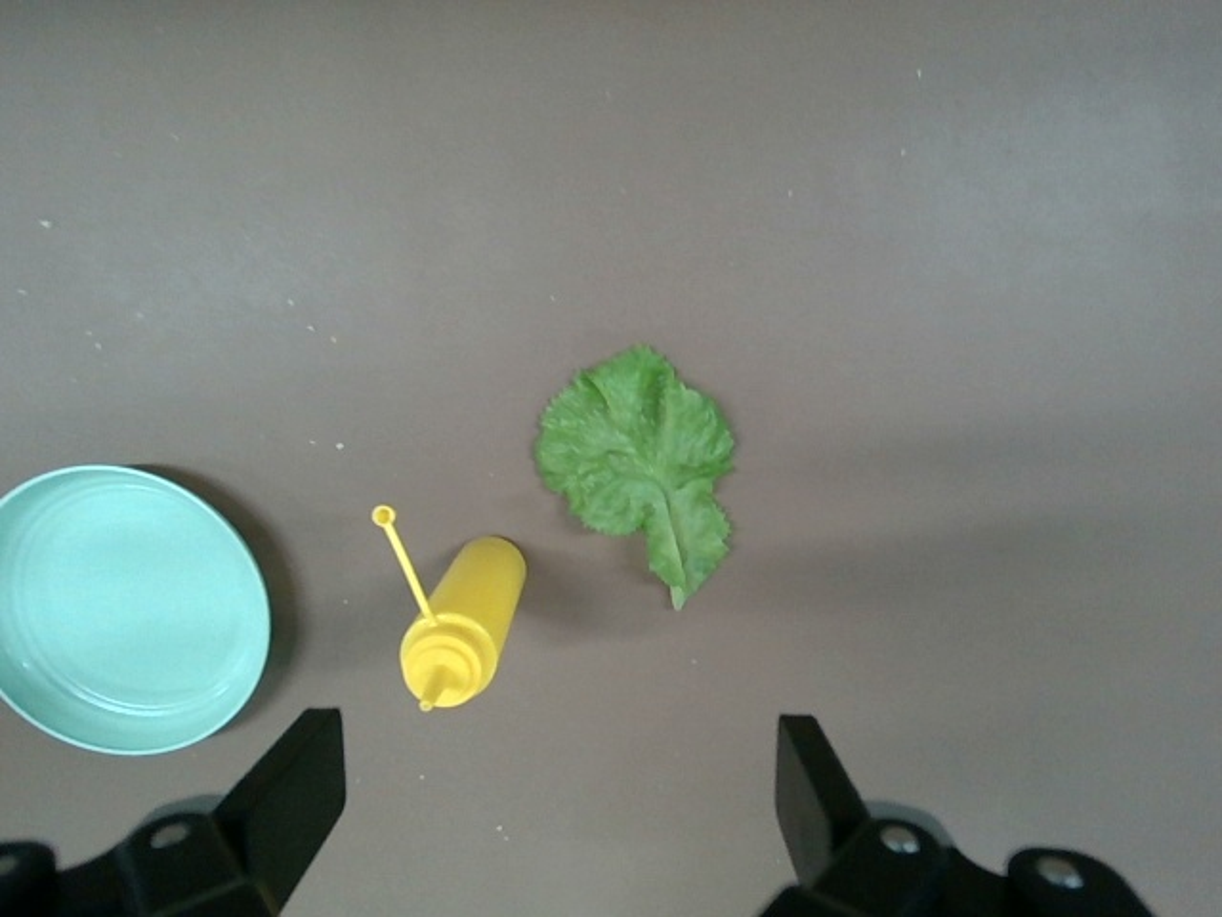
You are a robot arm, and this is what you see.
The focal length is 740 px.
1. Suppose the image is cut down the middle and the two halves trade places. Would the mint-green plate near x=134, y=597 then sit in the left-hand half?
no
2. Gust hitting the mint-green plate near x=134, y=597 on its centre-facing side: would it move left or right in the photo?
left
